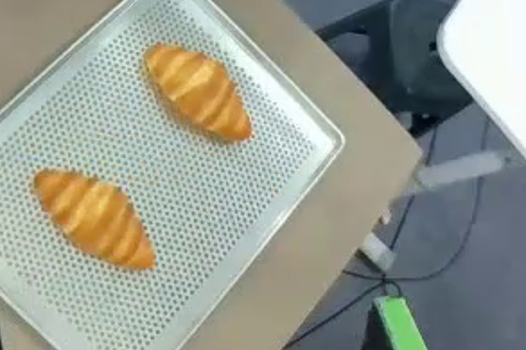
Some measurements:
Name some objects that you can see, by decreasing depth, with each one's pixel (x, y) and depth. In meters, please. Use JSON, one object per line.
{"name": "croissant", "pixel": [200, 88], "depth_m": 0.687}
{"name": "croissant", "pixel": [94, 214], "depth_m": 0.623}

